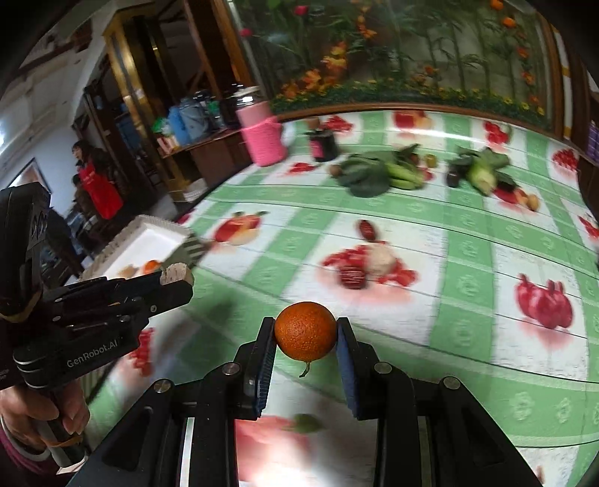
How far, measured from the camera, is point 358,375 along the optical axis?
0.075 m

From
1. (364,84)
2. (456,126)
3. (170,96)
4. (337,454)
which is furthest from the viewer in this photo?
(170,96)

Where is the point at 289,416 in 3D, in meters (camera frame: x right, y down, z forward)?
(-0.008, 0.104, 0.138)

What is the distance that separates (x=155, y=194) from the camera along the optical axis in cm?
321.4

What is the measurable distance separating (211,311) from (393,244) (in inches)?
7.97

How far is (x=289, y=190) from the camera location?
1.204 ft

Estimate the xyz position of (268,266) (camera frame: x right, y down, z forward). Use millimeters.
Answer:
(-36, 0, 252)

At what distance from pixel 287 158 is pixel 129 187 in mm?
3573

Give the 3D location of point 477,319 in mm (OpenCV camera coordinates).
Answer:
(145, 43, 146)

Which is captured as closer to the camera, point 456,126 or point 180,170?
point 456,126

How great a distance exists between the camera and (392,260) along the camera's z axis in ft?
0.635

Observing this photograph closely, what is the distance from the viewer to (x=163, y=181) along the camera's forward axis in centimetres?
201.0

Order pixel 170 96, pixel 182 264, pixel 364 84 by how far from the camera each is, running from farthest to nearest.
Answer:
1. pixel 170 96
2. pixel 364 84
3. pixel 182 264

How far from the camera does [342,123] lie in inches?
18.78

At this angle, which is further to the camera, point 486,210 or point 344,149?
point 344,149

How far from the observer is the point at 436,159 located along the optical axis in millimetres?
311

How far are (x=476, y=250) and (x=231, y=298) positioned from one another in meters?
0.263

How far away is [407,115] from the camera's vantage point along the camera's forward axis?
1.252ft

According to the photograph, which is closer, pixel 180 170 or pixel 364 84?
pixel 364 84

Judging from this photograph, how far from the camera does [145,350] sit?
20.7 cm

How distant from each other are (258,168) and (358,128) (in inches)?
10.05

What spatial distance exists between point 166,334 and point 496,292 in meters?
0.336

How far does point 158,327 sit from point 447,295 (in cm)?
30.2
